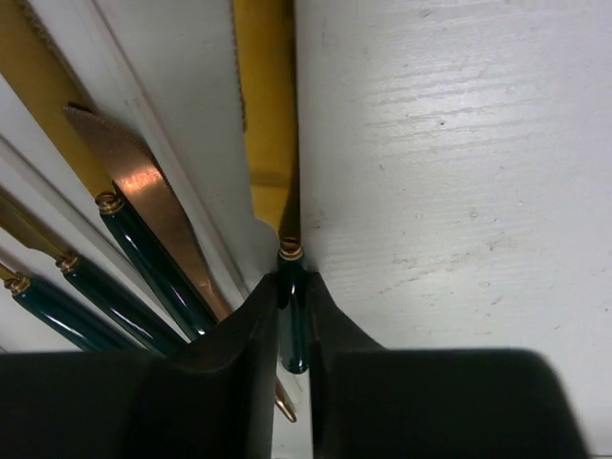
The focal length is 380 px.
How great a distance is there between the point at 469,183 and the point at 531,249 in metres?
0.042

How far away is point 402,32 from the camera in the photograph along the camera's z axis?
0.292 ft

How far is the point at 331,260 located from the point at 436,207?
43mm

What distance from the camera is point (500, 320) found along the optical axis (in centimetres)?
16.6

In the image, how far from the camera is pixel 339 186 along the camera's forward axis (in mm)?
120

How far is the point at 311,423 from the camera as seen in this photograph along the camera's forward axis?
0.057 meters

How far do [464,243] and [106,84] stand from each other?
0.402ft

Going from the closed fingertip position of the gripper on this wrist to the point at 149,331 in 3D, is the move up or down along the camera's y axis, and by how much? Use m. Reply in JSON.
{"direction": "down", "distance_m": 0.025}

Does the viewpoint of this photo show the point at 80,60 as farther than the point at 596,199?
No

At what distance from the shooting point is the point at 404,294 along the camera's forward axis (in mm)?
155

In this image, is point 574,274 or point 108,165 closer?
point 108,165

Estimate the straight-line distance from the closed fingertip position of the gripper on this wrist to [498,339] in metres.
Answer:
0.104

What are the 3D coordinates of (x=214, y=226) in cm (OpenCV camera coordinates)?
(-3.2, -0.2, 13.2)

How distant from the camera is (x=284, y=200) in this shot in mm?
122

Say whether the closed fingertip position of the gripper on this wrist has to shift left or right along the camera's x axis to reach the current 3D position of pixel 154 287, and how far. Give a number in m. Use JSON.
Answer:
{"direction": "left", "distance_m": 0.054}

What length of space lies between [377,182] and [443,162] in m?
0.020

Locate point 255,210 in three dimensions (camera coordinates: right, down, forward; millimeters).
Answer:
(-17, -7, 126)

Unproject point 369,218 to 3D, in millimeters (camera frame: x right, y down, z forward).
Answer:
(21, -5, 128)

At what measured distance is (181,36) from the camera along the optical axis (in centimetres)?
9.1

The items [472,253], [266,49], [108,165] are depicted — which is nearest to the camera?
[266,49]

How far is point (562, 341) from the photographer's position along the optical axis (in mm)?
176

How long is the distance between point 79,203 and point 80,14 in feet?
0.201

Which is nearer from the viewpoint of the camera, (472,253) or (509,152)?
(509,152)

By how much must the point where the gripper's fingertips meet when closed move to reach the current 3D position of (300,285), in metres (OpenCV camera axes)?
(0.003, 0.000, -0.009)

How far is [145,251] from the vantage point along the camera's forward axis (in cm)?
13.4

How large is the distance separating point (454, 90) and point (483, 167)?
0.091 feet

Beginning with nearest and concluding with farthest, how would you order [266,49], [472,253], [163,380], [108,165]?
[163,380] < [266,49] < [108,165] < [472,253]
